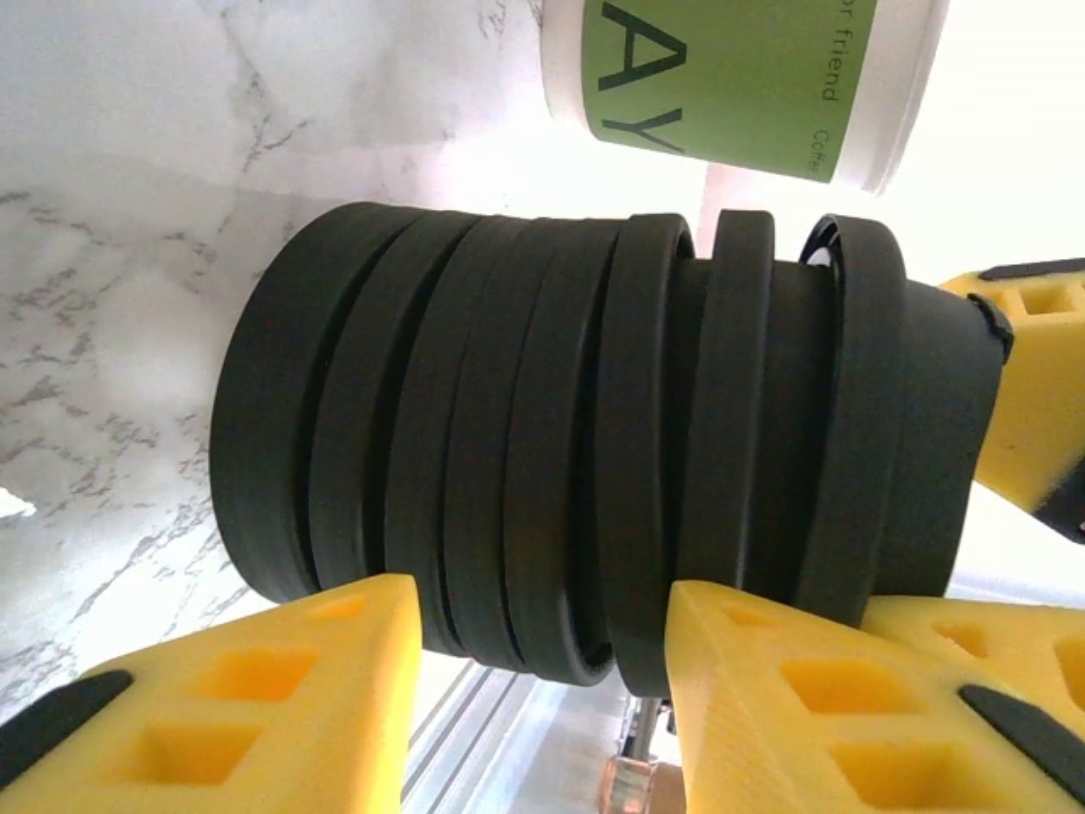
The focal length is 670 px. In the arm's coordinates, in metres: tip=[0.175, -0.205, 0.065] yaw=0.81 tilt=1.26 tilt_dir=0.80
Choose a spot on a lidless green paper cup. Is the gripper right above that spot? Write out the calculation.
Lidless green paper cup: pixel (729, 85)
Going straight down, the gripper lands at: (459, 587)
Offset right in the image ≈ 0.153 m
Offset up in the image ≈ 0.057 m
Image right, in the arm's axes = (cos(yaw), sin(yaw)) = (cos(0.81), sin(0.81)) = (0.689, 0.724)
Image up, in the arm's axes = (-sin(yaw), cos(yaw)) = (-0.724, 0.689)
Move = offset right × image right + offset up × image up = 0.153 × (0.689, 0.724) + 0.057 × (-0.724, 0.689) = (0.064, 0.150) m
New position = tip + move = (0.175, -0.205) + (0.064, 0.150) = (0.239, -0.055) m
Distance to move = √(0.064² + 0.150²) = 0.163 m
Lined up (within 0.02 m)? 0.163 ≥ 0.02, so no
